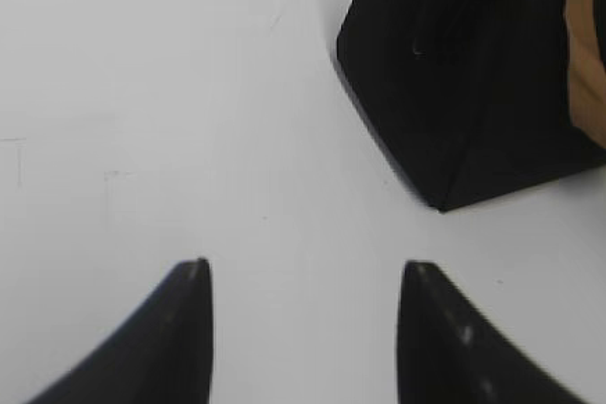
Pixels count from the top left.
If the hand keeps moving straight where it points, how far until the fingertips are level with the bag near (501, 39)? 24.0 centimeters
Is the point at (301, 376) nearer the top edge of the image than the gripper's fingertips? no
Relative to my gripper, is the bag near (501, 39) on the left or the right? right
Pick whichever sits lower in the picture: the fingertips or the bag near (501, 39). the fingertips
